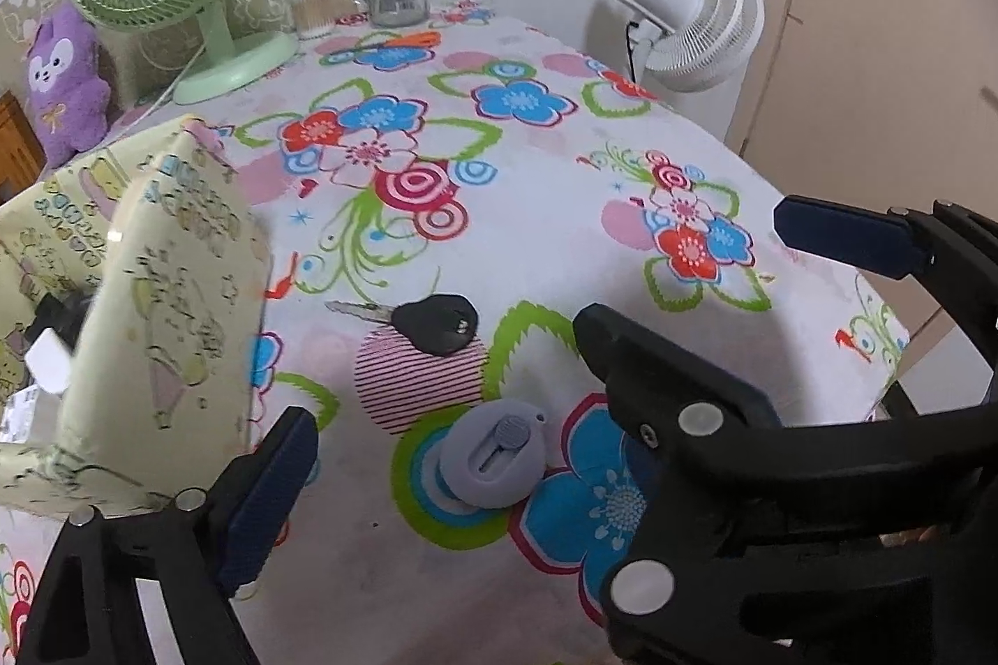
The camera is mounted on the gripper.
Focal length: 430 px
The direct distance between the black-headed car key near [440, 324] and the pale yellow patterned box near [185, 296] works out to 10.7cm.
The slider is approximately 4.1cm in width.
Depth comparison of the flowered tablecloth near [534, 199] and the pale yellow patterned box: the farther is the flowered tablecloth.
